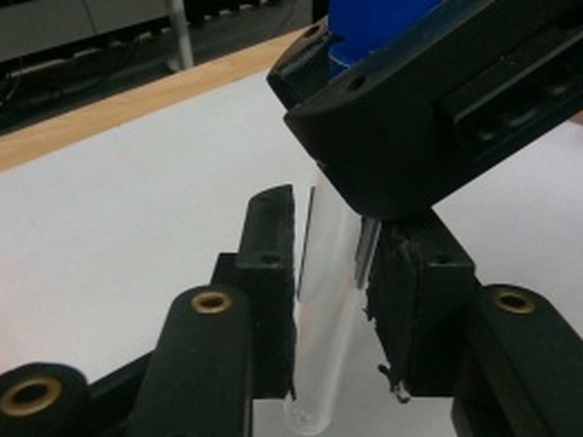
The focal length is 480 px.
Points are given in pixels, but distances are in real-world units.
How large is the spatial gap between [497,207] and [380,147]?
0.279 meters

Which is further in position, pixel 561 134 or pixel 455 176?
pixel 561 134

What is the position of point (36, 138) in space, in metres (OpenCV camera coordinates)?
(-0.234, -0.073, 0.437)

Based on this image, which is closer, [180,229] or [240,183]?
[180,229]

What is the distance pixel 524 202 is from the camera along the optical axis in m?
0.315

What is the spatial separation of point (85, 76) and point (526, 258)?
6.570 feet

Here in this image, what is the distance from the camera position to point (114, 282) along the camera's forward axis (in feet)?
0.903

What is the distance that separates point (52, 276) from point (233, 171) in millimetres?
139

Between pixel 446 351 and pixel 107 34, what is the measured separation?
2298 millimetres

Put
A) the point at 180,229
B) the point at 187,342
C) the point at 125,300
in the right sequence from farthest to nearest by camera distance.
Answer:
the point at 180,229
the point at 125,300
the point at 187,342

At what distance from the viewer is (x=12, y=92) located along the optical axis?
5.917ft

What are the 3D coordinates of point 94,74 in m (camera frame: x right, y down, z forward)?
(-0.802, -0.586, 1.936)

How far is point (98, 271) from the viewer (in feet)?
0.927

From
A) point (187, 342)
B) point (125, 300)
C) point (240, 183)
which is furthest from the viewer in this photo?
point (240, 183)

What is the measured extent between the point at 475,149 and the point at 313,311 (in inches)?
1.76

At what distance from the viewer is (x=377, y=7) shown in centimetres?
6.6

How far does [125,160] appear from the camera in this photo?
369 millimetres

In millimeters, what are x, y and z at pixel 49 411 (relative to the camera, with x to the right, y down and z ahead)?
(-28, 22, 55)

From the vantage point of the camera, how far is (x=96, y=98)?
1789mm

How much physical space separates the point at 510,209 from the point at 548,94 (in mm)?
267

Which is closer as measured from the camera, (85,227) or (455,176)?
(455,176)

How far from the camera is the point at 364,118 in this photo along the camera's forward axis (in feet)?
0.195

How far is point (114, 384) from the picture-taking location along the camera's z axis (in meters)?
0.067
